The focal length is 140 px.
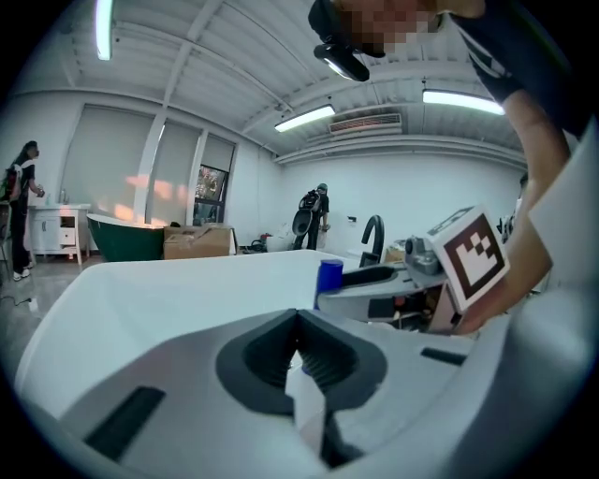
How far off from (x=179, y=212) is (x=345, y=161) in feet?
11.774

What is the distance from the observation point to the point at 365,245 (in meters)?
2.606

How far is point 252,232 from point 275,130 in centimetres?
247.4

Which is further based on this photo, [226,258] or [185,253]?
[185,253]

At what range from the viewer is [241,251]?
3095mm

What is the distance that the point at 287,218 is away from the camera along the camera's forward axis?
3765 millimetres

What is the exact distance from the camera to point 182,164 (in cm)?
203.9

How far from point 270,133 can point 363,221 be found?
2816 millimetres

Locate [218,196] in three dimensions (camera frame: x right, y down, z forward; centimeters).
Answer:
(-180.4, -97.3, 289.0)

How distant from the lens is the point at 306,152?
2.836 metres

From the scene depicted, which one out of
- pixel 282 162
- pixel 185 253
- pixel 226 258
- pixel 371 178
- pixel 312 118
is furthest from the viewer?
pixel 282 162

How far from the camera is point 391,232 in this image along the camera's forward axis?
2.315 m

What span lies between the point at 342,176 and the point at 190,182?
309.8 centimetres

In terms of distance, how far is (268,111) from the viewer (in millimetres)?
1933

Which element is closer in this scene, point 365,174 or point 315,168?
point 365,174

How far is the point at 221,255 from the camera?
1.499 metres

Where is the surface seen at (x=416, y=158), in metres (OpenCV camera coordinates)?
(2.193, -1.499, 1.928)

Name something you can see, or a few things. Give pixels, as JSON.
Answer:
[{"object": "bottle", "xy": [329, 275]}]
